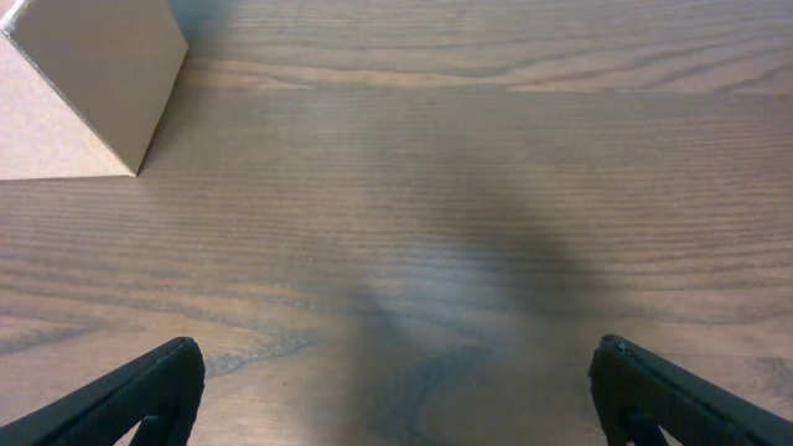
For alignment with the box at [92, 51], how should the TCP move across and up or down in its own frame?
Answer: left: 0.162 m, then up: 0.065 m
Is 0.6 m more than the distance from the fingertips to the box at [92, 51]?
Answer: yes
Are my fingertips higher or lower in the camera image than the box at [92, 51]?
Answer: lower
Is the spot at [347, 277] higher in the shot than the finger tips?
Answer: yes
